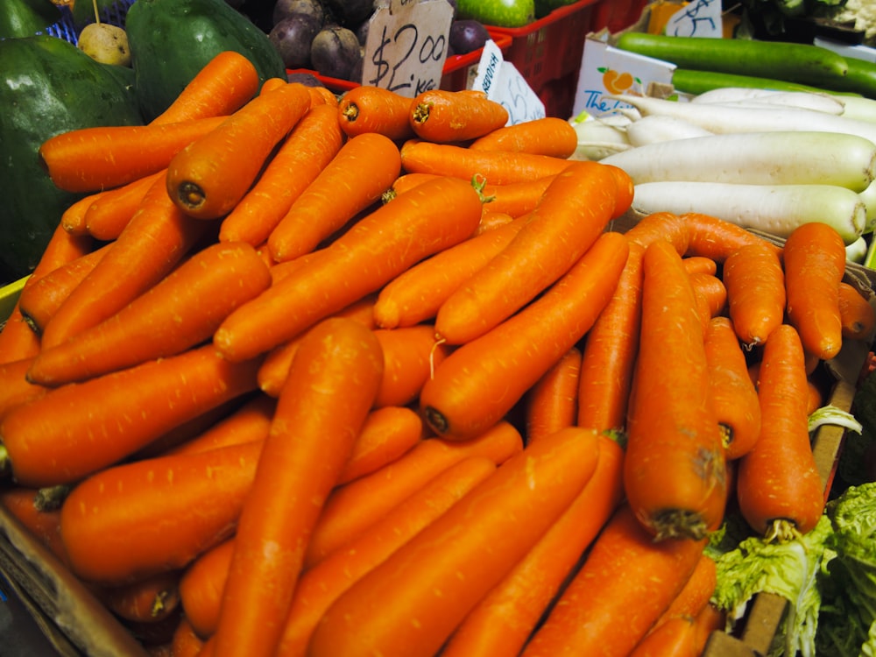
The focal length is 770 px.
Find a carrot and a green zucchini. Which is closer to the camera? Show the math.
Carrot: at (671, 411), depth ≈ 46.7 cm
Green zucchini: at (742, 56), depth ≈ 113.8 cm
Depths: 46.7 < 113.8
Closer: carrot
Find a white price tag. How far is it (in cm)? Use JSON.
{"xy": [506, 86], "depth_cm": 88.9}
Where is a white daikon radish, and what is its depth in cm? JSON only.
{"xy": [759, 205], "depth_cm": 75.8}
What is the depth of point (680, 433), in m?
0.453
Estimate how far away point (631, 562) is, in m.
0.454
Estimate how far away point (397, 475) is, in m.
0.484
